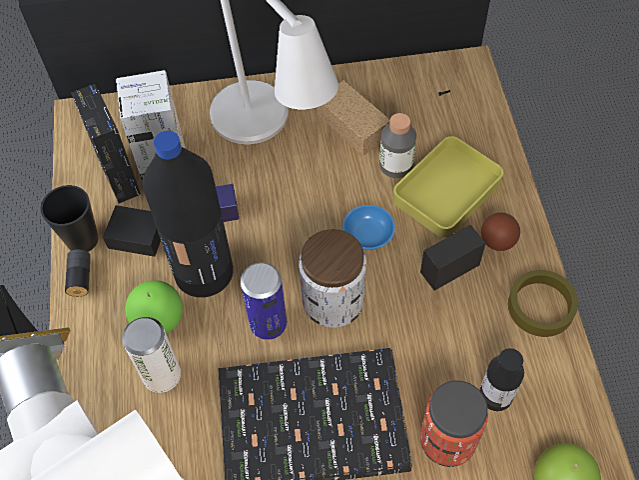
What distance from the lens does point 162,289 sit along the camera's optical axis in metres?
1.17

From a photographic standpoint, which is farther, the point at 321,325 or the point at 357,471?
the point at 321,325

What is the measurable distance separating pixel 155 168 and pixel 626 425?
137.6cm

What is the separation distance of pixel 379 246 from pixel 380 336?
13.6cm

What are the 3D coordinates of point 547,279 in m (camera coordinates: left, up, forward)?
(-0.327, -0.057, 1.221)

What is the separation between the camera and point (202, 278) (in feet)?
3.90

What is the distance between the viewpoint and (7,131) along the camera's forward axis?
2.42 m

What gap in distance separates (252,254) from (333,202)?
6.03 inches

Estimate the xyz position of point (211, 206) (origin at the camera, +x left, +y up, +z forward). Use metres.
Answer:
(0.137, 0.042, 1.074)

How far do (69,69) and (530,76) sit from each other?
1471 mm

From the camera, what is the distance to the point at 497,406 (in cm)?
112.1

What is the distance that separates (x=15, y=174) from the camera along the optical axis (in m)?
2.34

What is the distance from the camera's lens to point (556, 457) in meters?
1.03

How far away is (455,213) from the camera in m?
1.30

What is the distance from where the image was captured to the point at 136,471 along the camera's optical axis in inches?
27.60

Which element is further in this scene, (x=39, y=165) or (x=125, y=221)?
(x=39, y=165)

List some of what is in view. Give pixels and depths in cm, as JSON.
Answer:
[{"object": "box", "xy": [353, 118], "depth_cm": 134.7}, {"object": "jar", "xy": [453, 423], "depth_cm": 100.1}]

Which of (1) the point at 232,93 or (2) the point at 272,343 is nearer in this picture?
(2) the point at 272,343
